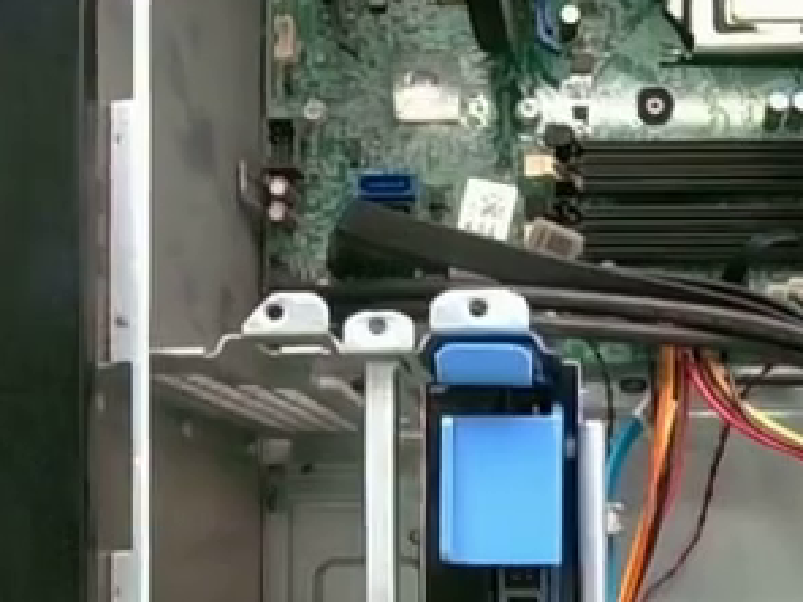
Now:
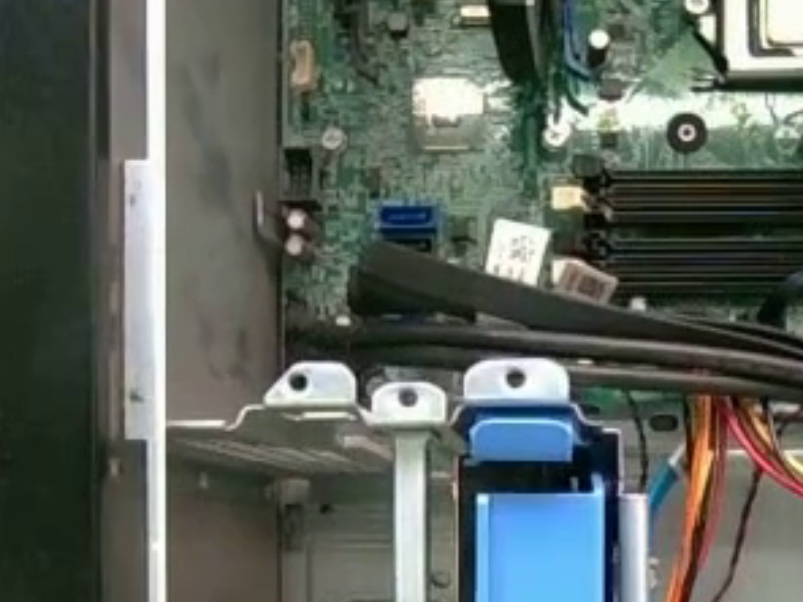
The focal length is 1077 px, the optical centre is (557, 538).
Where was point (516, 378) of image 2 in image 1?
[479, 307]
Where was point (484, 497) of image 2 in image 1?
[449, 419]
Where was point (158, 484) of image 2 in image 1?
[142, 403]
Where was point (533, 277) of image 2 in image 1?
[503, 233]
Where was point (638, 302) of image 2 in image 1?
[606, 263]
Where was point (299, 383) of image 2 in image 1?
[276, 313]
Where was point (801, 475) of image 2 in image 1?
[759, 423]
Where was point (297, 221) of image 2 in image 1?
[279, 188]
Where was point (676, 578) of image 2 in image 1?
[642, 526]
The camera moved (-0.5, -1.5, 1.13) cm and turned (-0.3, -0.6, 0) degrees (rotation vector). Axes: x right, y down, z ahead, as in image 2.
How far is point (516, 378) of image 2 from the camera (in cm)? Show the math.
Match in image 1: (479, 307)
Lens distortion: small
Corrected for the turn = (479, 307) rotated by (0.3, 0.6, 0) degrees = (490, 301)
Parallax in y = 301 - 378 = -77 px
Pixels from centre = 301 - 538 = -237 px
Depth = (focal length * move down - pixels from centre * move ahead) / parallax = (1077 * (-1.5) - (-237) * 1.13) / (-77) = (-1615.5 - (-267.81)) / (-77) = -1347.69 / (-77) = 17.5 cm
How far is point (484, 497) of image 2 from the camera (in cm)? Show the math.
Match in image 1: (449, 419)
Lens distortion: small
Corrected for the turn = (449, 419) rotated by (0.3, 0.6, 0) degrees = (460, 413)
Parallax in y = 413 - 497 = -84 px
Pixels from centre = 413 - 538 = -125 px
Depth = (focal length * move down - pixels from centre * move ahead) / parallax = (1077 * (-1.5) - (-125) * 1.13) / (-84) = (-1615.5 - (-141.25)) / (-84) = -1474.25 / (-84) = 17.6 cm
